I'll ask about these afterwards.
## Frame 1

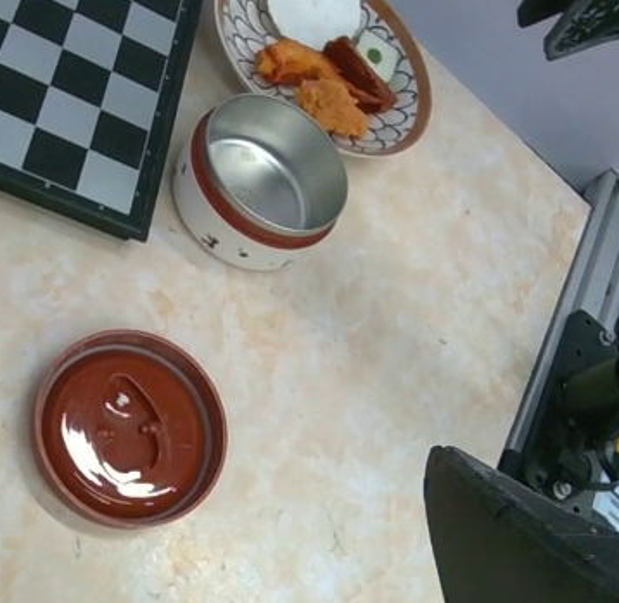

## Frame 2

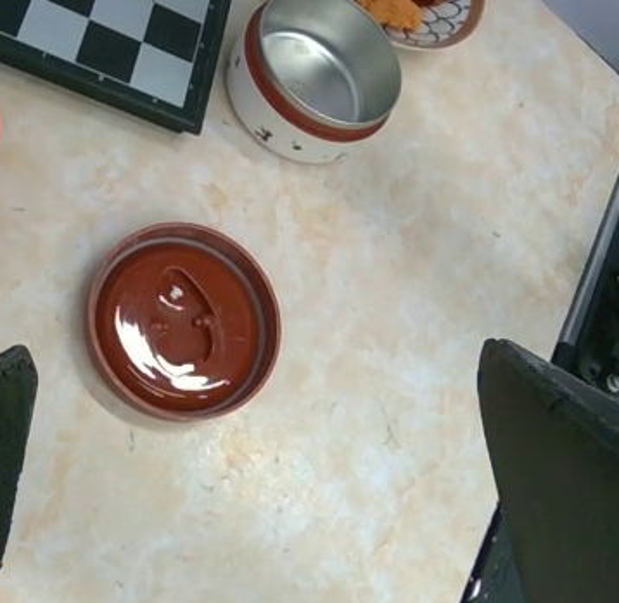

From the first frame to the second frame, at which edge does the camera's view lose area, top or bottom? Top
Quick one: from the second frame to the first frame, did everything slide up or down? Down
